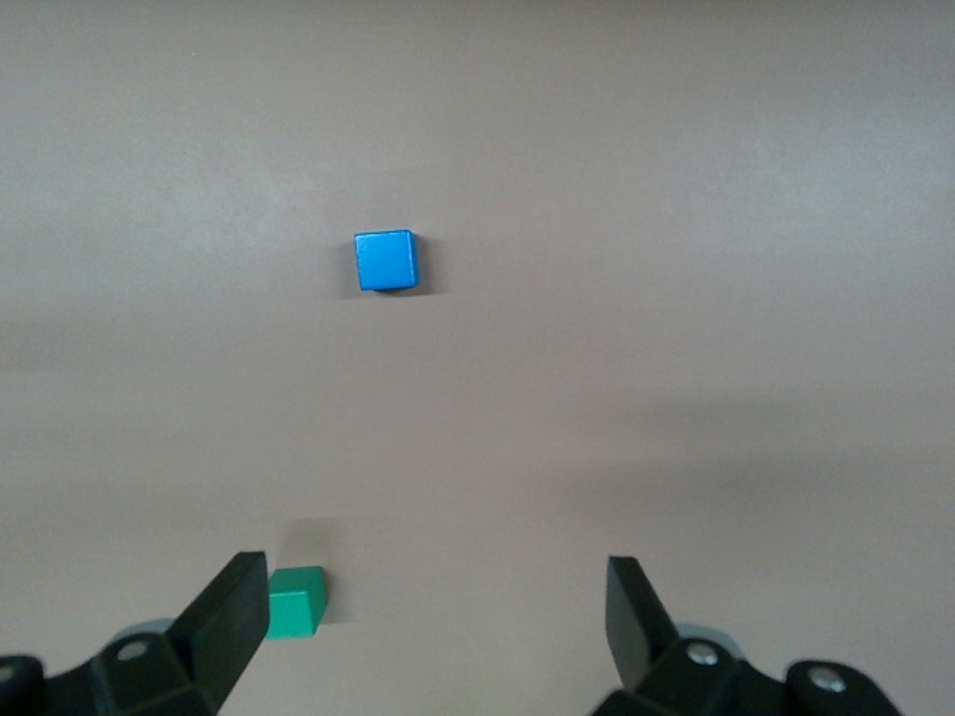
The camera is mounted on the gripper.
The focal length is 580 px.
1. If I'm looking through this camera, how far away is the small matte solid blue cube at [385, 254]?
50.9 cm.
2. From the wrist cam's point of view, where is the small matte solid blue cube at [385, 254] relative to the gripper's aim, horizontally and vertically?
7.0 cm left, then 11.2 cm up.
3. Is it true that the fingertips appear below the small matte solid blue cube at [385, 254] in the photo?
Yes.
